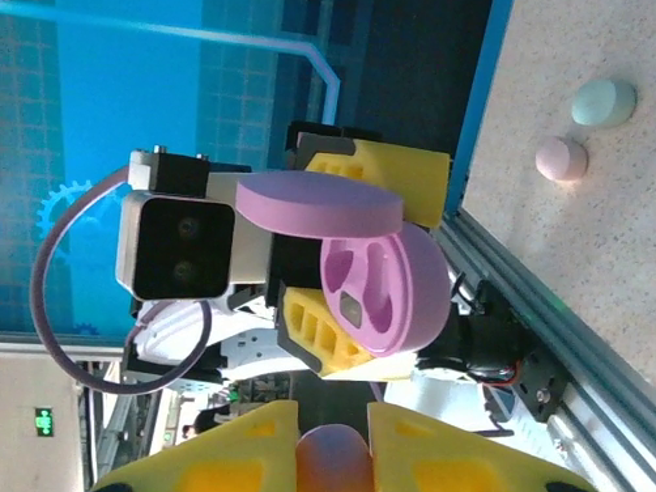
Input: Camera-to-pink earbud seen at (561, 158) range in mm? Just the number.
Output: 502
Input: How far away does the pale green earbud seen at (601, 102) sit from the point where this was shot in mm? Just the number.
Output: 449
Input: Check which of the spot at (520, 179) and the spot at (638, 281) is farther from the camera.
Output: spot at (520, 179)
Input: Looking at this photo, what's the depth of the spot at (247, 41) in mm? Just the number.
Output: 723
